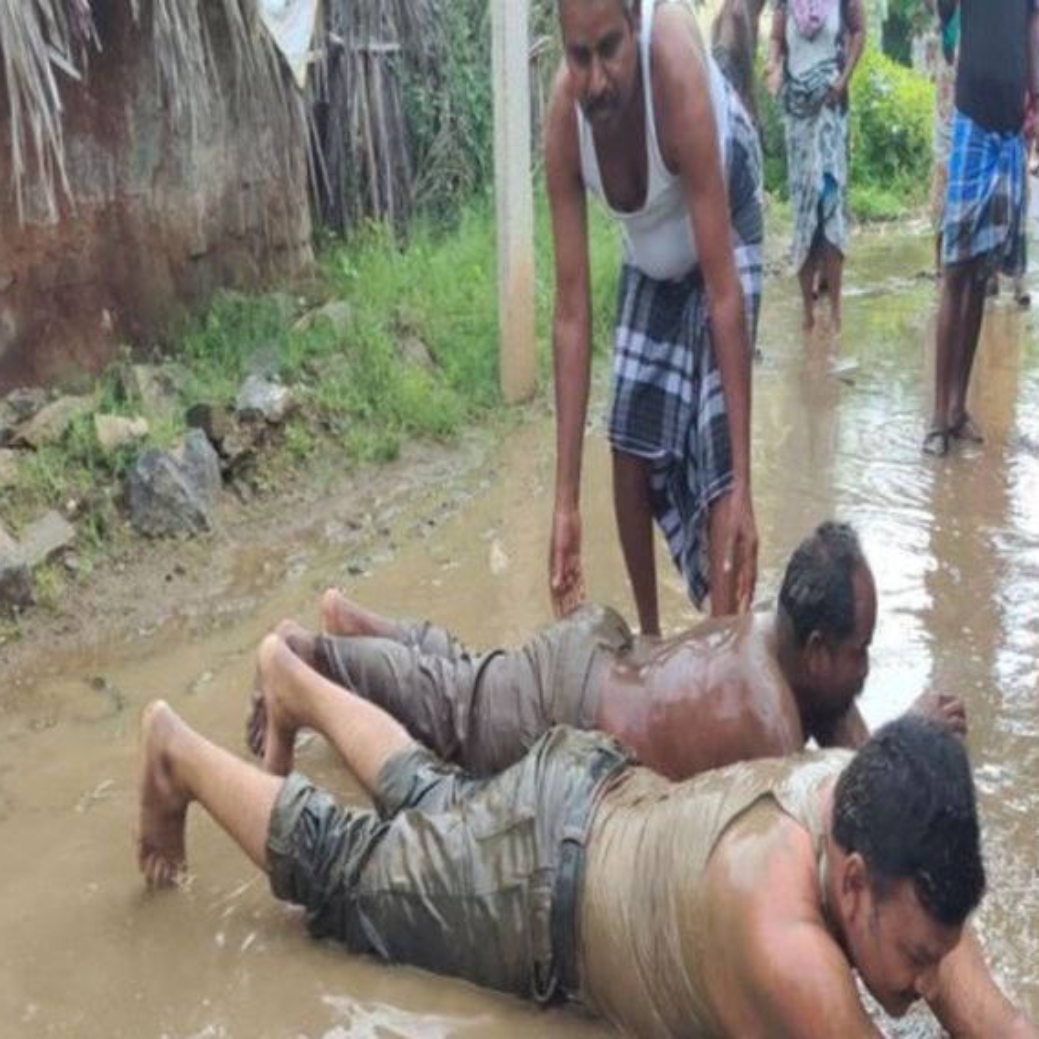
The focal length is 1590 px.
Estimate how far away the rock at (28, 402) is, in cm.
470.7
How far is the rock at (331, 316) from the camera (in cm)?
577.3
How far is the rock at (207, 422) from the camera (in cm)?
472.7
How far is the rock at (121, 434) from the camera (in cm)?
450.4
